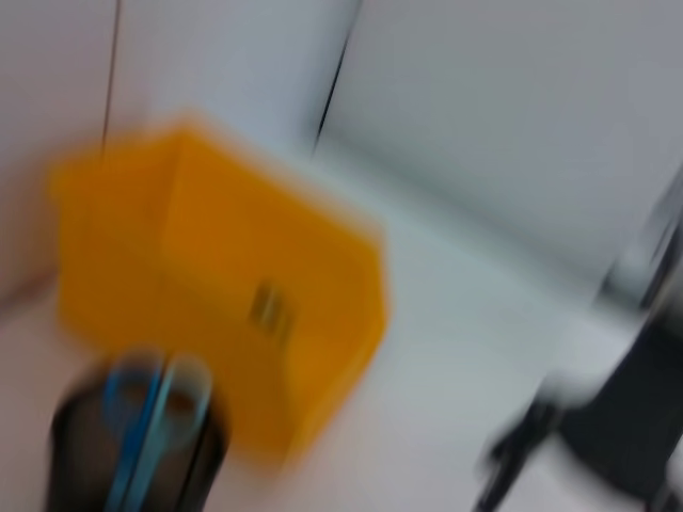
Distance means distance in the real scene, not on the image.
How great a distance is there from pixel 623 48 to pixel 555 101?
0.263 feet

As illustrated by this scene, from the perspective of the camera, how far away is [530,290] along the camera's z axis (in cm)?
51.7

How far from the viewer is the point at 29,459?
33.5 centimetres

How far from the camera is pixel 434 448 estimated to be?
15.90 inches

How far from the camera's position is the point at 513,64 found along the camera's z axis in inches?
27.15

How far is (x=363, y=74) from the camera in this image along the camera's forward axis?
0.696m

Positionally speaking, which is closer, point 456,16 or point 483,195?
point 483,195

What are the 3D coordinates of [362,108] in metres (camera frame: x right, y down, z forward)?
(0.028, -0.153, 0.661)

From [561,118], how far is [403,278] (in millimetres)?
319

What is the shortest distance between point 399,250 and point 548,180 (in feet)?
0.633

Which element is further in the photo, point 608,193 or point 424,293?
point 608,193

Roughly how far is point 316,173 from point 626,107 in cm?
33.0

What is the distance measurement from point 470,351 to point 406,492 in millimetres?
121

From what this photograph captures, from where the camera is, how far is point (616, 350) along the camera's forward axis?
19.44 inches

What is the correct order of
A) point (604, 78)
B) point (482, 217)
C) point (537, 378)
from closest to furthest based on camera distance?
1. point (537, 378)
2. point (482, 217)
3. point (604, 78)

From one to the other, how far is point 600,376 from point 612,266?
0.406 ft

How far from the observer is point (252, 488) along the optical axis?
14.24 inches

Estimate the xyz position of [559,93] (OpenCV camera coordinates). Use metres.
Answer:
(0.235, -0.174, 0.686)

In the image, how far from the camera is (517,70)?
692 millimetres

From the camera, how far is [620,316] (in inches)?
20.47

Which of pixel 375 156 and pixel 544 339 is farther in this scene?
pixel 375 156

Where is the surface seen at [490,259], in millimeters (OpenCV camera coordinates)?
(127, 1, 531)

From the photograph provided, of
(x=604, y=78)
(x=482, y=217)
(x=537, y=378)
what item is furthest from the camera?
(x=604, y=78)
